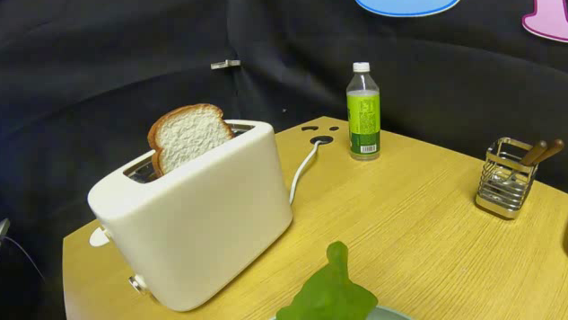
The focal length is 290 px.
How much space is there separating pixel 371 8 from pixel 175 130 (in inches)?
23.04

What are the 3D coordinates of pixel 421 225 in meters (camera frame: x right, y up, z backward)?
(0.182, -0.094, -0.351)

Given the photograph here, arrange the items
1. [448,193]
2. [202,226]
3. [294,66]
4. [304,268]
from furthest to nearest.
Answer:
[294,66], [448,193], [304,268], [202,226]

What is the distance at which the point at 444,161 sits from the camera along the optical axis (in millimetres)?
509

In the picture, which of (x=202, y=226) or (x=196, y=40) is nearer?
(x=202, y=226)

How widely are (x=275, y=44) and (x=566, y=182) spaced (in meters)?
0.911

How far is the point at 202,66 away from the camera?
0.939 metres

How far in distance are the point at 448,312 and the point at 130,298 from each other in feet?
1.256

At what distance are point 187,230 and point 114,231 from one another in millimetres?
72

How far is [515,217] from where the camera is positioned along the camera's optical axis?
1.037 feet

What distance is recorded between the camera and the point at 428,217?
361 mm

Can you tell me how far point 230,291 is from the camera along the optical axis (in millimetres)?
300

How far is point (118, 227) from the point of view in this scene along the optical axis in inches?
8.81

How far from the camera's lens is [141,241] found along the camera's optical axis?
0.770ft

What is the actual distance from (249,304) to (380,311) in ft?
0.476

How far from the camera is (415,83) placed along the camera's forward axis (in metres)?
0.602

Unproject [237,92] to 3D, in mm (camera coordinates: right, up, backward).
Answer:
(-173, 286, -1042)

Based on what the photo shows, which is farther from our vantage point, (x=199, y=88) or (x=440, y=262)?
(x=199, y=88)

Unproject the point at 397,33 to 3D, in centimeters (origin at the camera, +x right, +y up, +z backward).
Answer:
(23.4, 34.7, -58.5)

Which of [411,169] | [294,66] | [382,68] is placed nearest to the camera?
[411,169]

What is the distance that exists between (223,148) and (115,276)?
0.290m

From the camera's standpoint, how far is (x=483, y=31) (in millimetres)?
425

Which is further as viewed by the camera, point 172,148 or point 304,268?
point 304,268
